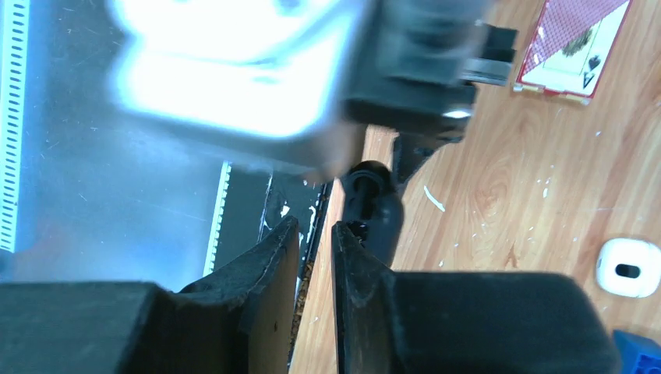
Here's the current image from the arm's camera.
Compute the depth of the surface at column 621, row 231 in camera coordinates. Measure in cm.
About 31.7 cm from the camera.
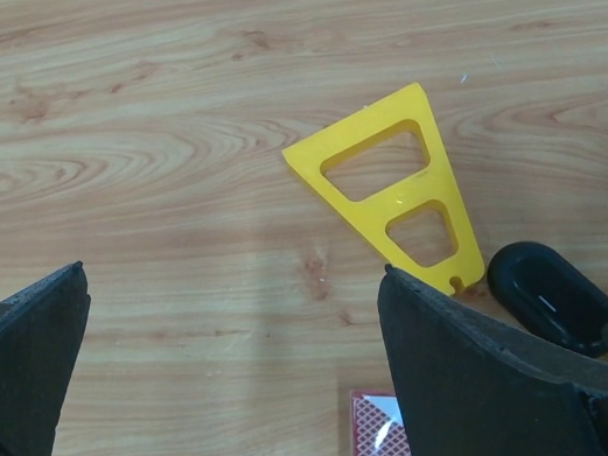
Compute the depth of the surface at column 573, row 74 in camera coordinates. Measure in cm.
About 33.2 cm from the camera.
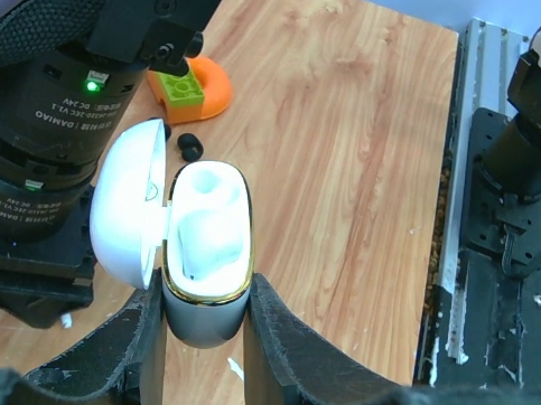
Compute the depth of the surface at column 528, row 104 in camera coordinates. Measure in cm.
About 41.9 cm from the camera.
